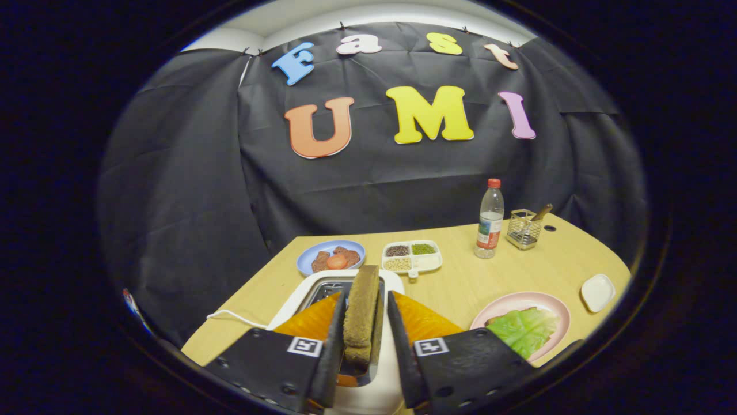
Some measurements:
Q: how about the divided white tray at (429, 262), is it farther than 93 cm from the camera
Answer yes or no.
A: no
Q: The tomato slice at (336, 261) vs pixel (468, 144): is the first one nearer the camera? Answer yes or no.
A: yes
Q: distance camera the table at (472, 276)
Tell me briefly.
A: About 36.7 cm.
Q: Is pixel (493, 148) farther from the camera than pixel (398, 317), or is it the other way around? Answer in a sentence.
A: Pixel (493, 148) sits farther back.
